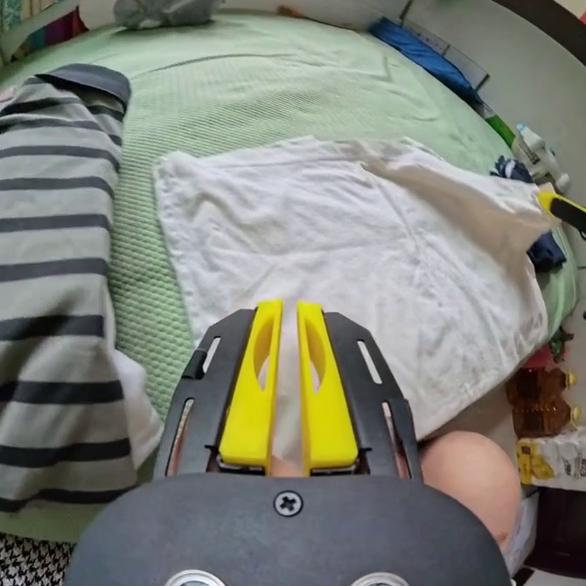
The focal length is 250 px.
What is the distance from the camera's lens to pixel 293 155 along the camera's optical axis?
1.069 ft

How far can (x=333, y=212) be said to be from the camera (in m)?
0.303

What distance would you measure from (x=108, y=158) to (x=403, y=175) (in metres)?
0.401

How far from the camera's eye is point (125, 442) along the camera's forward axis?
0.412 ft

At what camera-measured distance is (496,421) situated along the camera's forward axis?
0.884 meters

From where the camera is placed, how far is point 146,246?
9.29 inches

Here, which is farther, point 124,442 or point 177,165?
point 177,165

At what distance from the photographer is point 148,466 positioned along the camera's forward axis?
175 millimetres

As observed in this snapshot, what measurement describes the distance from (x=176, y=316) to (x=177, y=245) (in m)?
0.075

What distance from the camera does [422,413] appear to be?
0.830 feet

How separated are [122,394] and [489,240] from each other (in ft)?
1.785

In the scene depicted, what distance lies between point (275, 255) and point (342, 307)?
0.298ft

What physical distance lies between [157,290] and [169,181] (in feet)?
0.454

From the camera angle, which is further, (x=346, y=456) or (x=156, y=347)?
(x=156, y=347)

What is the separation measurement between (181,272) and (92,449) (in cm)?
17.7

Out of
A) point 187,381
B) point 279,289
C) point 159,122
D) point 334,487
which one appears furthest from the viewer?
point 159,122

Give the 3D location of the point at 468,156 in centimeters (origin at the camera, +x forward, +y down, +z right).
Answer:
(48.5, -36.0, 44.6)

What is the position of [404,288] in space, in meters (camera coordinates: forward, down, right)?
(0.287, -0.008, 0.138)

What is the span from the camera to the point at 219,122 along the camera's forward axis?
323 millimetres

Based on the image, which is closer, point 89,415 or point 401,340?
point 89,415

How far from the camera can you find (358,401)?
0.244 feet

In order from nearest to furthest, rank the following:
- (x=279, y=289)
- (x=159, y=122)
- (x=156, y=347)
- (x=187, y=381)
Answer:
(x=187, y=381), (x=156, y=347), (x=279, y=289), (x=159, y=122)

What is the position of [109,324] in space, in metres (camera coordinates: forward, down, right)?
(0.154, 0.020, -0.138)
